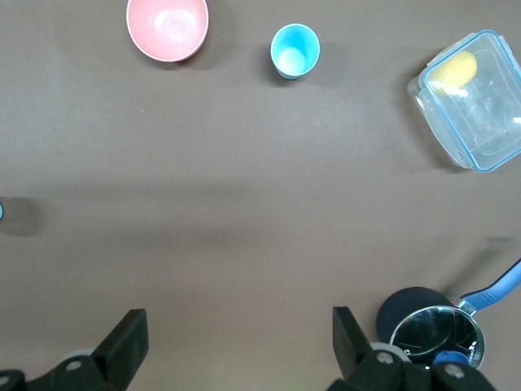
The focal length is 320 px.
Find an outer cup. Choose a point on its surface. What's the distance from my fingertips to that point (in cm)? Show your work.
Where the fingertips would meet: pixel (241, 311), depth ≈ 16.4 cm
Outer cup: pixel (295, 45), depth ≈ 53.6 cm
Forward = object depth - fingertip depth = 53.6 - 16.4 = 37.2 cm
Right of the fingertips ≈ 6.8 cm
Down from the fingertips ≈ -31.9 cm
Distance = √(forward² + right² + down²) = √(37.2² + 6.8² + (-31.9)²) = 49.5 cm
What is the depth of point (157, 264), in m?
0.64
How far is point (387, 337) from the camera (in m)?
0.59
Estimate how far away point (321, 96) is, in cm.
57.3
